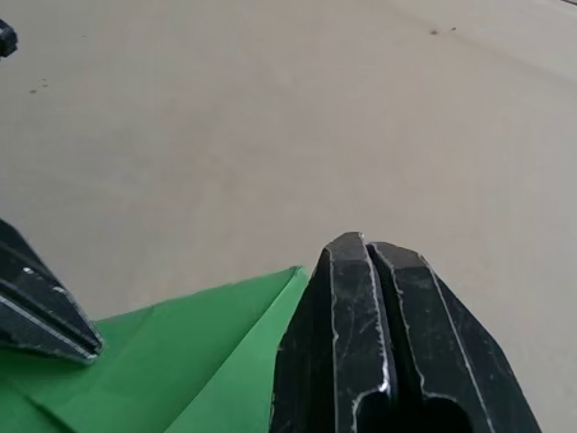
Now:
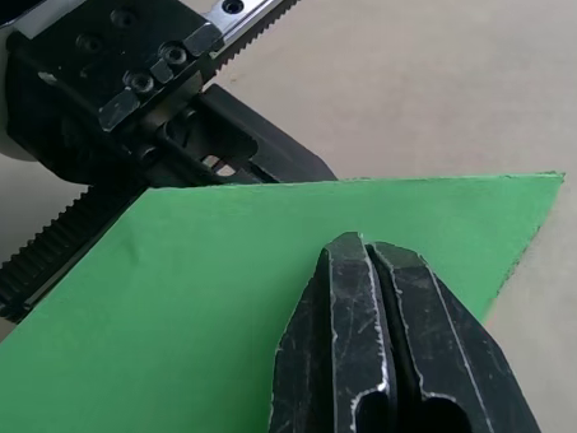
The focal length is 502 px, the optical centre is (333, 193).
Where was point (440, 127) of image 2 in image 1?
[212, 188]
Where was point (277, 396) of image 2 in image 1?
on the gripper
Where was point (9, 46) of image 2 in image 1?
out of view
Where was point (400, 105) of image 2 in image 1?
[182, 154]
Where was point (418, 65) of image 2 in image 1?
[208, 111]
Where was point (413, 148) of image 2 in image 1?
[184, 207]
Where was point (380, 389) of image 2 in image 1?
on the gripper
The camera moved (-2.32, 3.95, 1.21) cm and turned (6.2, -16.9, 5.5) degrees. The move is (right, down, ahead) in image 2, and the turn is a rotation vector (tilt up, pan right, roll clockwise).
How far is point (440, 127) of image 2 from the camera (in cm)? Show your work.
In image 1: (212, 188)
Lens distortion: small
Without the rotation = (212, 188) rotated by (-6.2, 16.9, -5.5) degrees = (365, 247)
Parallax in y = 247 − 127 = 120 px
Pixels from centre = 247 − 193 = 54 px
Depth = (focal length × move down − pixels from centre × move ahead) ÷ parallax = (502 × 3.95 − 54 × 1.21) ÷ 120 = (1982.9 − 65.34) ÷ 120 = 1917.56 ÷ 120 = 16.0 cm
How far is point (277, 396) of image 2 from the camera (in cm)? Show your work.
In image 1: it moves with the camera, so can't triangulate
Depth by eye ≈ 6.2 cm
